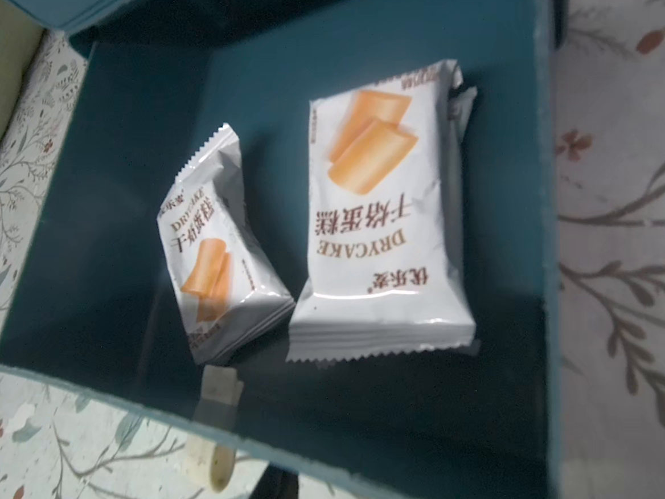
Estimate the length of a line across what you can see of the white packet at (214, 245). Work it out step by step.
Real size ≈ 8.2 cm
Opposite edges: (187, 163), (247, 341)
Size in the image = sqrt((247 - 187)^2 + (341 - 163)^2) = 188 px
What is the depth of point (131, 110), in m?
0.183
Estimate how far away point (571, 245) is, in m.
0.115
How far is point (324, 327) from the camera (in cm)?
11.6
